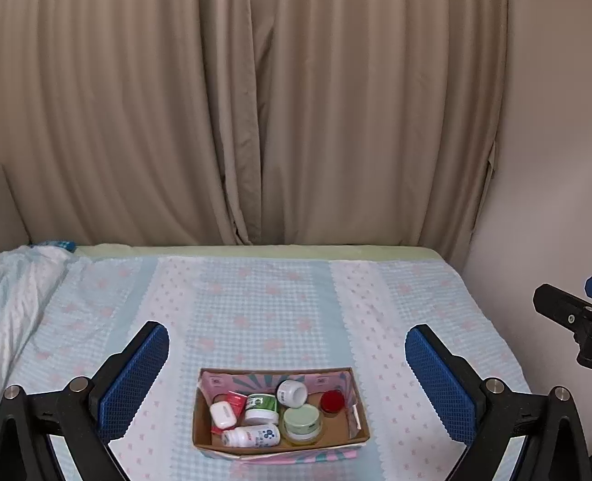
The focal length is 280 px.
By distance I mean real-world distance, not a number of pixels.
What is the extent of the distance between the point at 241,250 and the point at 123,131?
554 millimetres

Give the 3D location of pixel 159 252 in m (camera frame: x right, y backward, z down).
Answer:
(-0.472, -0.894, 0.038)

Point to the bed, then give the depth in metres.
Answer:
(242, 304), 0.766 metres

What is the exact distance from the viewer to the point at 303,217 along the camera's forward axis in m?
0.946

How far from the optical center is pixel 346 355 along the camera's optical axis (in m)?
0.647

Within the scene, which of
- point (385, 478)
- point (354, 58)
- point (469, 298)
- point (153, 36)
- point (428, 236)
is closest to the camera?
point (385, 478)

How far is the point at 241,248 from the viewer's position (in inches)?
37.90

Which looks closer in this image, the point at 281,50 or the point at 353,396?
the point at 353,396

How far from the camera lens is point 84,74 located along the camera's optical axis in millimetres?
528

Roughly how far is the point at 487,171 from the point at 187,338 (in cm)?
118.0

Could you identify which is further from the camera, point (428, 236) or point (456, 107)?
point (428, 236)

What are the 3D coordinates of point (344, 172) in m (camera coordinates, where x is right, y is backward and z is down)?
(0.153, -0.863, -0.215)

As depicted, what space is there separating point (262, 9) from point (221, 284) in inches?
31.82

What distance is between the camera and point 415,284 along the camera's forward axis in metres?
0.870

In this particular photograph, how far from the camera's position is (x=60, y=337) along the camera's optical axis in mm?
555

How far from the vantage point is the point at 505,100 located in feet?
2.489

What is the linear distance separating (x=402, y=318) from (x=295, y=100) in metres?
0.690

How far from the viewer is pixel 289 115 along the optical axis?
0.742 meters
